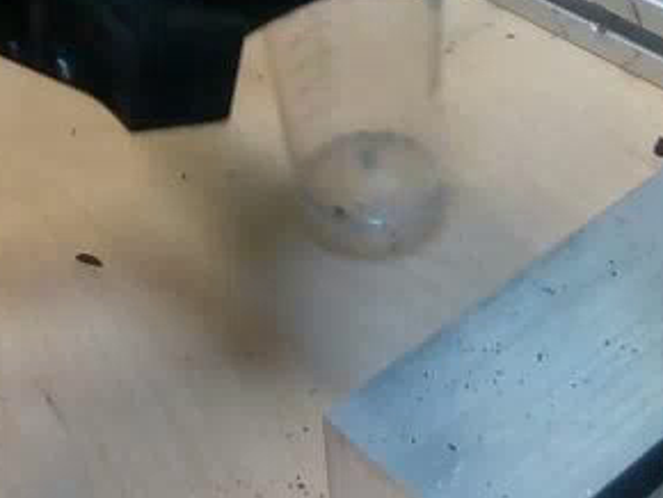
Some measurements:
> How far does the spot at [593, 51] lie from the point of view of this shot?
~44.9 cm.
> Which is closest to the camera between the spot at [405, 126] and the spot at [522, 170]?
The spot at [405, 126].
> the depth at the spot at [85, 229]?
~40.8 cm.
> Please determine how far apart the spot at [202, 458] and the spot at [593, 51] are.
~19.2 cm.
